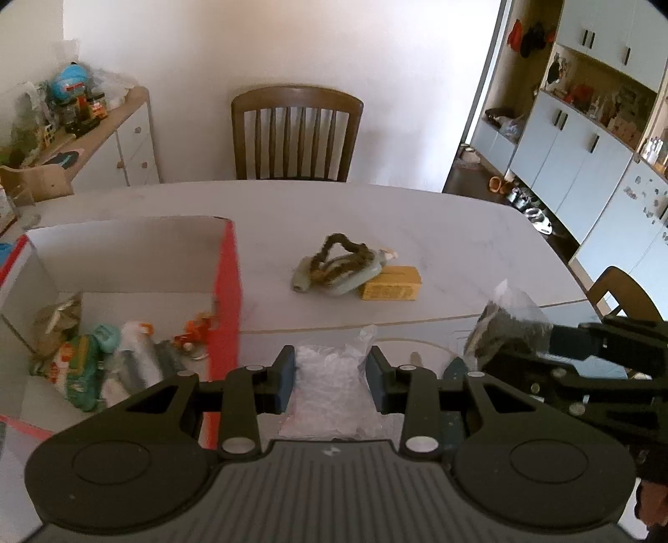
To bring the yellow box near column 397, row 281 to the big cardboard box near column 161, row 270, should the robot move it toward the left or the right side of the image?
left
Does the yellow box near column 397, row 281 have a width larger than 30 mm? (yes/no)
yes
